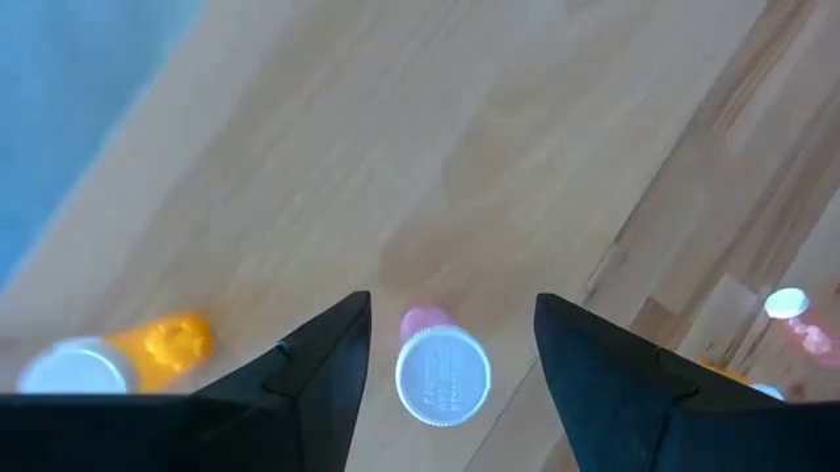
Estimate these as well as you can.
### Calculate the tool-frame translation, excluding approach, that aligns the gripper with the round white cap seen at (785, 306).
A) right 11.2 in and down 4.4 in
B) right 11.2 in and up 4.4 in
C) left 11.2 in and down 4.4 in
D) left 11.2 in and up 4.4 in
A

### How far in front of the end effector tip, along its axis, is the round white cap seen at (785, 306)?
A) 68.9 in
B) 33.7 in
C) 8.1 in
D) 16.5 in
C

